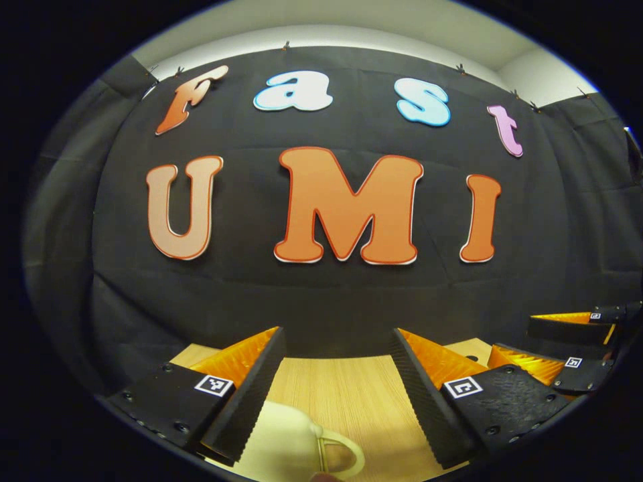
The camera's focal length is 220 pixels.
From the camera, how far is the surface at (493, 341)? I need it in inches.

24.0in, roughly.

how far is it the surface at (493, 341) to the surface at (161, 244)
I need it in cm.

Roughly 133.7cm.

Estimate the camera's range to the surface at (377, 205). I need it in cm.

Somewhere near 52.3cm.

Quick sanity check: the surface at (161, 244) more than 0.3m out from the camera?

Yes.

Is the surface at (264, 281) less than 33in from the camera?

Yes.

